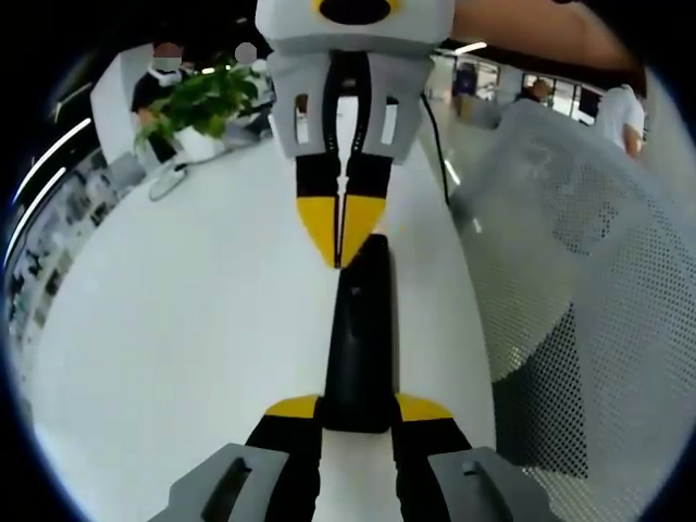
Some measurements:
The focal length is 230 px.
3D dist the spot at pixel [455, 244] to the spot at pixel [169, 203] = 526 mm
estimated depth of the spot at pixel [460, 248] = 200 mm
the spot at pixel [450, 260]–the spot at pixel [460, 248] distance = 21 mm
measured distance the spot at pixel [207, 228] to the spot at pixel [175, 338] = 161 mm
lens-to-spot at pixel [455, 244] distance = 204 mm
estimated depth of the spot at pixel [169, 203] = 343 mm
the spot at pixel [450, 260] range from camera = 191 mm
